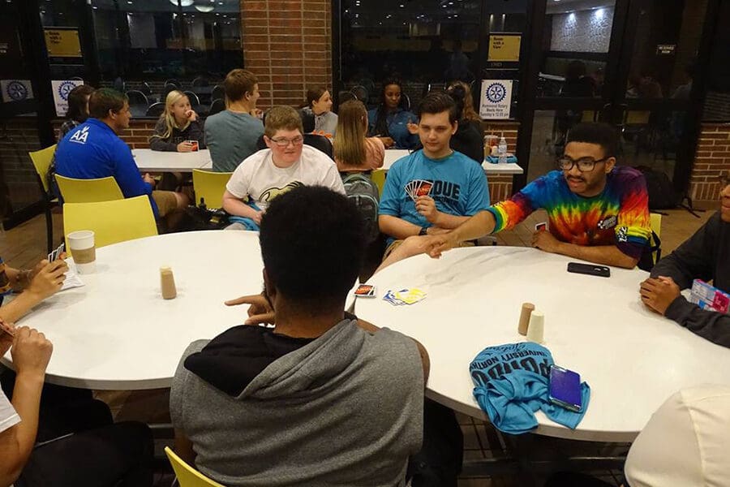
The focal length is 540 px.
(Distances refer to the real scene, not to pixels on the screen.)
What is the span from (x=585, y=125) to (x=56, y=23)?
5.29 m

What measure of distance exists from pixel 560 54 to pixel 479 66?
838 millimetres

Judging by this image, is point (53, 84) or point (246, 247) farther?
point (53, 84)

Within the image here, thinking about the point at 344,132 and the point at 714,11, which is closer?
the point at 344,132

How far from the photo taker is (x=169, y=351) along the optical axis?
156 centimetres

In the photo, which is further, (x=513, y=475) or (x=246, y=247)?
(x=246, y=247)

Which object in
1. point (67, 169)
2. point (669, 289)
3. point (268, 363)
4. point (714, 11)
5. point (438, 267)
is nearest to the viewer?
point (268, 363)

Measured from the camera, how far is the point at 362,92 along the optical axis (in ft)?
18.6

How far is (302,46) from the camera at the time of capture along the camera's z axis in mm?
5266

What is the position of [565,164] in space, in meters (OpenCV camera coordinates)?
(0.85, -0.33, 2.27)

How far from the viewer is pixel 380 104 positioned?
5.30 meters

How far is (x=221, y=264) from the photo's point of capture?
7.21ft

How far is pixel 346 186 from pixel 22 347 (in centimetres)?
207

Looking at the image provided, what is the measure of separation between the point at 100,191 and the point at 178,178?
5.49ft

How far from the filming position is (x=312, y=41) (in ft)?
17.2

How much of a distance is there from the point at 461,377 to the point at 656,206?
5.13m

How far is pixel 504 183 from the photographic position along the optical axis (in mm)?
5832

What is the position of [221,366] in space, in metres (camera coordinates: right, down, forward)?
(-0.26, 0.23, 0.99)

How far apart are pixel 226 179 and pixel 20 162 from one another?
3.15 meters

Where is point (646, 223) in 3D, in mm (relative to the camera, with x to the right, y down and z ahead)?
(1164, -82, 2219)

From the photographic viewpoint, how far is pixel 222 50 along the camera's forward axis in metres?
5.59

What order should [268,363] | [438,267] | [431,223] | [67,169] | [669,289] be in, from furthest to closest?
[67,169], [431,223], [438,267], [669,289], [268,363]

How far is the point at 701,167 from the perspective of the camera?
18.9ft
